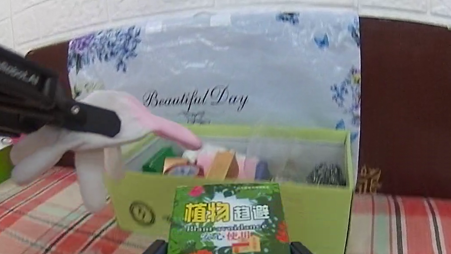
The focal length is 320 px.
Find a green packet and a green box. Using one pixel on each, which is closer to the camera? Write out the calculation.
Green packet: pixel (229, 235), depth ≈ 13.6 cm
Green box: pixel (316, 212), depth ≈ 29.4 cm
Compare the depths: 13.6 < 29.4
Answer: green packet
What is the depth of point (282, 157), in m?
0.444
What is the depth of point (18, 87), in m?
0.120
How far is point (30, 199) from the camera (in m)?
0.486
